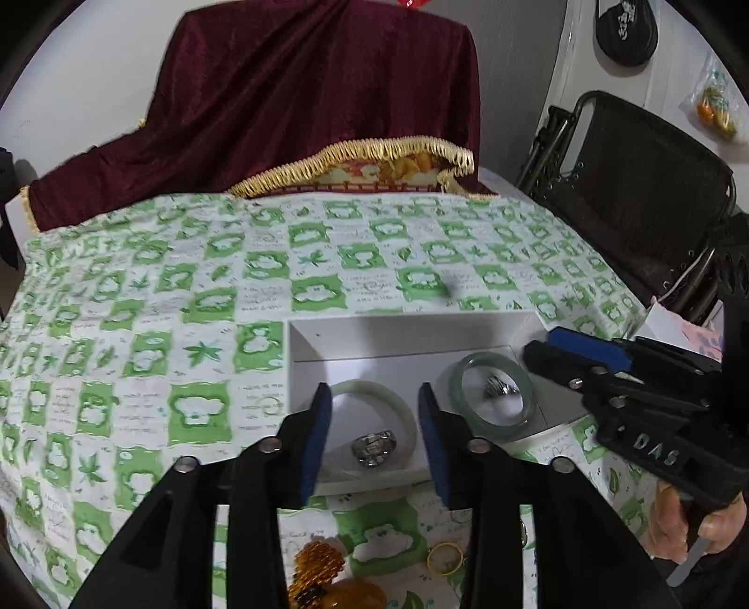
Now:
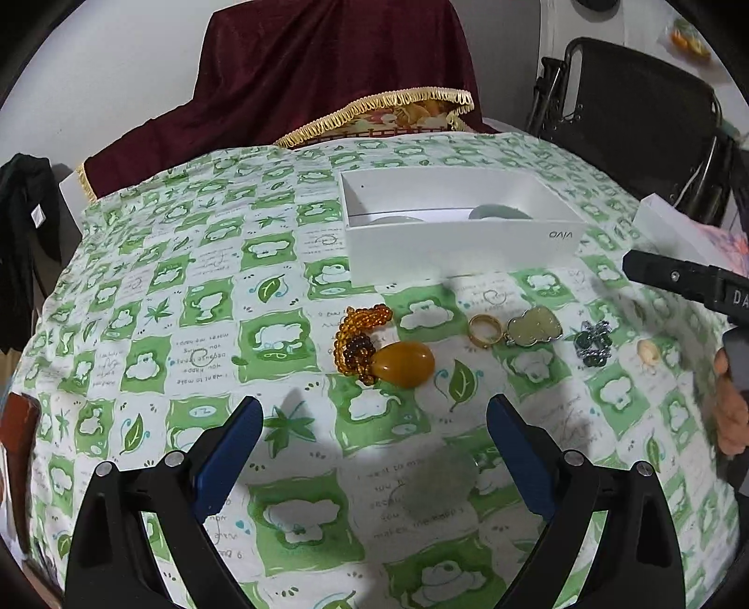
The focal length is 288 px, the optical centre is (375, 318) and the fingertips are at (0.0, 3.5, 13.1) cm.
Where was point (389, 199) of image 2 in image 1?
[352, 348]
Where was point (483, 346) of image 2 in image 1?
[440, 574]
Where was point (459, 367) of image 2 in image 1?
[410, 598]
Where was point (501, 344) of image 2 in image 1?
[458, 571]
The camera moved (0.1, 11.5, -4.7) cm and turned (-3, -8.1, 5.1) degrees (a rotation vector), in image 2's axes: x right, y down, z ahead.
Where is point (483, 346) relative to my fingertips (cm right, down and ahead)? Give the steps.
Match in image 1: (440, 574)
Lens distortion: too large to triangulate
Estimated depth ≈ 15.5 cm
Right of the camera ≈ 6.2 cm
Down from the camera ≈ 1.6 cm
From the fingertips = (right, down, depth) - fingertips = (6.2, 1.6, 15.5) - (0.0, 3.5, 13.1) = (6.2, -1.9, 2.4) cm
Between the fingers? no
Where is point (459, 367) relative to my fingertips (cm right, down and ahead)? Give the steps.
Match in image 1: (410, 598)
Lens distortion: too large to triangulate
Estimated depth ≈ 14.8 cm
Right of the camera ≈ 4.5 cm
Down from the camera ≈ 2.6 cm
From the fingertips = (right, down, depth) - fingertips = (4.5, 2.6, 14.8) - (0.0, 3.5, 13.1) = (4.5, -0.9, 1.7) cm
Between the fingers? no
